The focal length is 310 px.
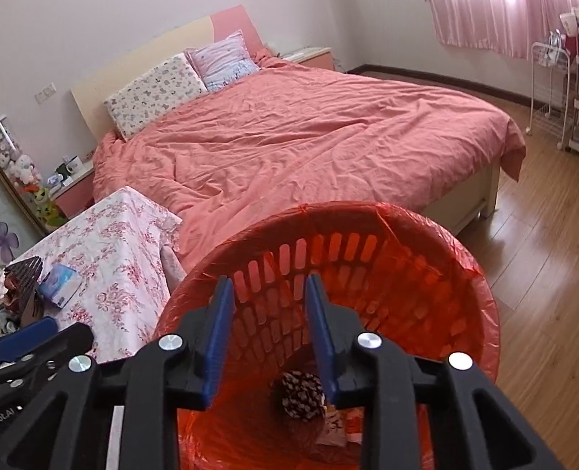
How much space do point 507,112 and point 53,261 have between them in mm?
2379

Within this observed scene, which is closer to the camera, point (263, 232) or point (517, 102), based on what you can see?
point (263, 232)

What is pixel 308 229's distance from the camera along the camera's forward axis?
31.5 cm

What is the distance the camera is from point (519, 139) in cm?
79.4

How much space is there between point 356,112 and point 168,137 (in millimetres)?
993

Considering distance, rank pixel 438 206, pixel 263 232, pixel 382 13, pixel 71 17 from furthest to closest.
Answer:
pixel 382 13
pixel 71 17
pixel 438 206
pixel 263 232

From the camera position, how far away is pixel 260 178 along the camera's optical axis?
2.843 feet

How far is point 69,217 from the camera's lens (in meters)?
1.750

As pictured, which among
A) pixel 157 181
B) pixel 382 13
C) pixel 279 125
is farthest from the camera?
pixel 382 13

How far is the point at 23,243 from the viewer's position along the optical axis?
1.617 m

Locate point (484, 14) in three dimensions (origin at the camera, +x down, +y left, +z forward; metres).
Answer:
(-1.447, -1.375, 1.346)

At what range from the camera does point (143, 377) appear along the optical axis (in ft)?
0.203

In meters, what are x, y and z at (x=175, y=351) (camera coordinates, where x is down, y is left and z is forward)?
(0.031, 0.029, 0.073)

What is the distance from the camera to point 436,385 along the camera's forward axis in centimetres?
6.8

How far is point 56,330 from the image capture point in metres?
0.168

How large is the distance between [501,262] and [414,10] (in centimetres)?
214.9

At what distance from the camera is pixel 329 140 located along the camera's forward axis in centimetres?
91.7

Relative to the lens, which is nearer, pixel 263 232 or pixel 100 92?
pixel 263 232

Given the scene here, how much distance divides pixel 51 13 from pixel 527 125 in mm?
3360

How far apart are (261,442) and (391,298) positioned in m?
0.217

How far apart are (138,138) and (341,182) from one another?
1470 millimetres

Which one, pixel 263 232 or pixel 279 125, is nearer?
pixel 263 232

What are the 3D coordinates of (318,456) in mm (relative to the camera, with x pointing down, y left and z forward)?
(297, -43, 328)
